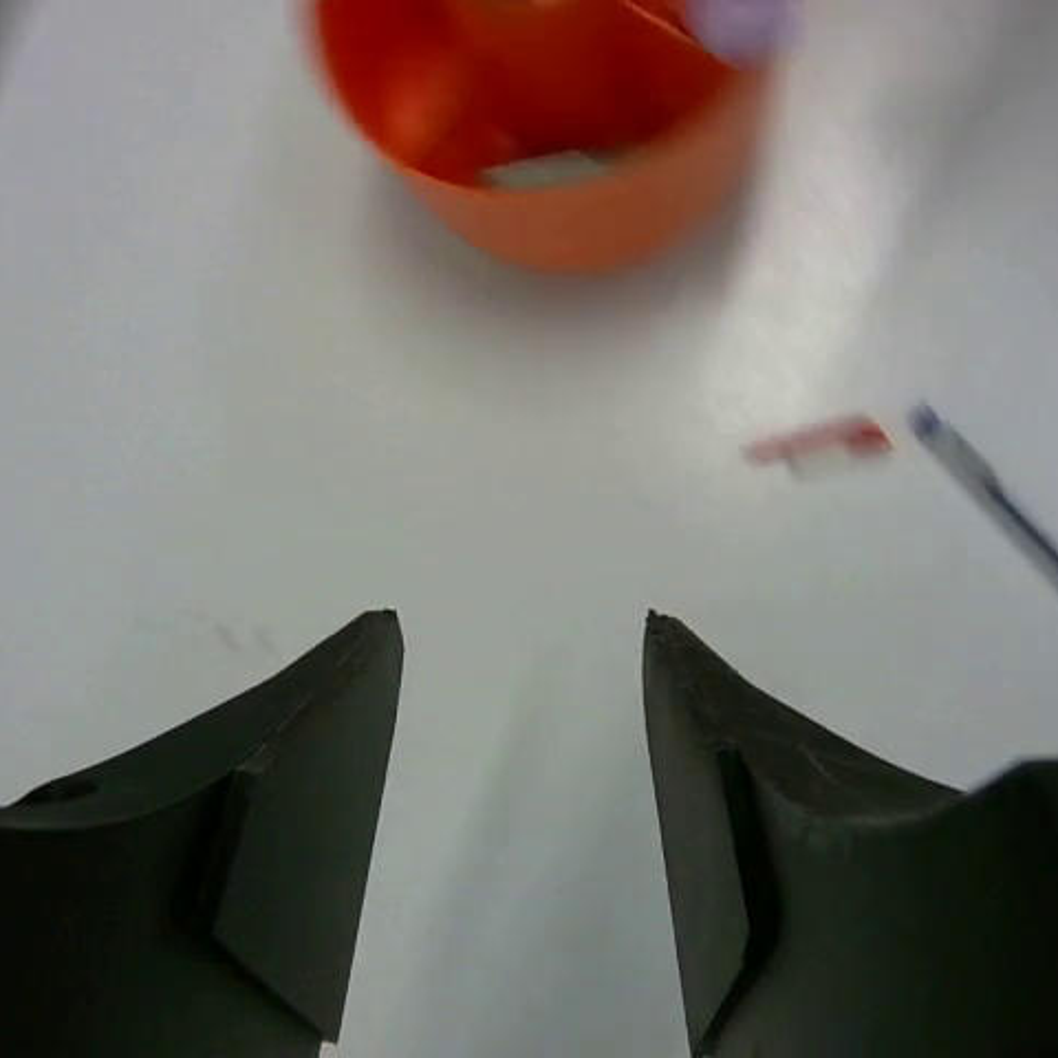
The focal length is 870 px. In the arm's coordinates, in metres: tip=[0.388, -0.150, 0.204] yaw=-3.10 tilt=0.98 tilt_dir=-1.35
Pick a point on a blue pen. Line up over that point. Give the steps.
Blue pen: at (944, 441)
Going straight down, the gripper lands at: (659, 620)
Offset right in the picture ≈ 0.104 m
Offset up in the picture ≈ 0.063 m
Picture right, in the arm's axes = (cos(yaw), sin(yaw)) = (cos(-3.10), sin(-3.10)) = (-0.999, -0.042)
Picture up, in the arm's axes = (-sin(yaw), cos(yaw)) = (0.042, -0.999)
Move = offset right · picture right + offset up · picture up = 0.104 · (-0.999, -0.042) + 0.063 · (0.042, -0.999) = (-0.101, -0.067) m
Goal = tip + move = (0.388, -0.150) + (-0.101, -0.067) = (0.287, -0.217) m
Distance to move = √((-0.101)² + (-0.067)²) = 0.121 m
Lined up before moving (within 0.02 m)? 0.121 ≥ 0.02, so no
